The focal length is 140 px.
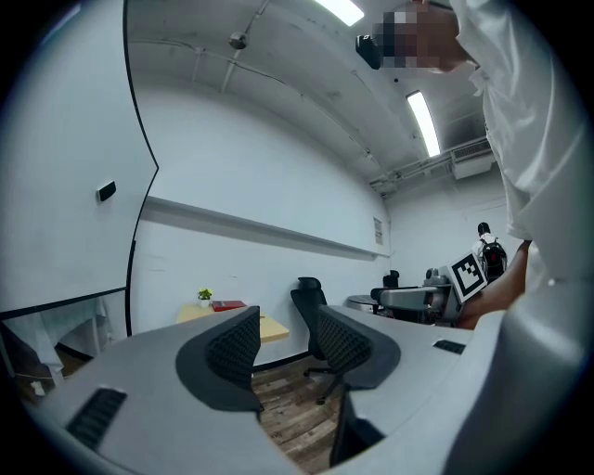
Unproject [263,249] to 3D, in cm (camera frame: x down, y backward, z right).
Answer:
(10.4, -132.6, -31.1)

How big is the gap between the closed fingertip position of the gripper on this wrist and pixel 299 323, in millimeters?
1556

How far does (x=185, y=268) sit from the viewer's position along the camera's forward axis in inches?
35.98

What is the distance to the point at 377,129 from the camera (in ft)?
6.245

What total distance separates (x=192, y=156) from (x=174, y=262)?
881mm

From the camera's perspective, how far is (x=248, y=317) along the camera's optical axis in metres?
0.096

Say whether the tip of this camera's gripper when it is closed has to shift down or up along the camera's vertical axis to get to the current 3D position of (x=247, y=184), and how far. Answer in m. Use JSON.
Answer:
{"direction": "up", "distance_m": 0.546}

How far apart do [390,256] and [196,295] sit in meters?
3.660

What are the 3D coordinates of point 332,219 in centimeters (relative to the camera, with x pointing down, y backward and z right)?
(-24.9, -180.7, 49.0)

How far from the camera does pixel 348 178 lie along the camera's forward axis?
2373 mm

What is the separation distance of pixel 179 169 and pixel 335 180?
2.003 metres

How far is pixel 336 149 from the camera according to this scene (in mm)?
2281

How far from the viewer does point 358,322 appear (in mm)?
79

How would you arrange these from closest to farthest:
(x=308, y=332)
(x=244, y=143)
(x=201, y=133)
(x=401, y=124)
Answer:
(x=201, y=133)
(x=244, y=143)
(x=308, y=332)
(x=401, y=124)

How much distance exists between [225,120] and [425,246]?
13.124 feet

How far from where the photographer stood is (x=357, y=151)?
2.257 metres

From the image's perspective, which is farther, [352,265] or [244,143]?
[352,265]

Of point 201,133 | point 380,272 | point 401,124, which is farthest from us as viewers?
point 380,272

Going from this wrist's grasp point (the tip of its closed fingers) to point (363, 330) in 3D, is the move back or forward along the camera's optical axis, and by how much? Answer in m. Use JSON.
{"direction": "back", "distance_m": 0.041}

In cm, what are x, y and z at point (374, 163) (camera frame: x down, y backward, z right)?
(-153.5, -247.3, 162.2)

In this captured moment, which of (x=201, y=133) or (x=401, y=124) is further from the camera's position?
(x=401, y=124)

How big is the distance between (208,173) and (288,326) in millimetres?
1616

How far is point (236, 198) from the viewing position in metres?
1.107

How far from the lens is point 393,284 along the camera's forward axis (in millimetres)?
2536

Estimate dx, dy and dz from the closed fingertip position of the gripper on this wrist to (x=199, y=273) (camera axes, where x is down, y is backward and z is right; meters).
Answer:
(0.224, -0.860, -0.769)

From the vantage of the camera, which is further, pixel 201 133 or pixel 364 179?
pixel 364 179

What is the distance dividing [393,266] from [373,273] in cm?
85.1
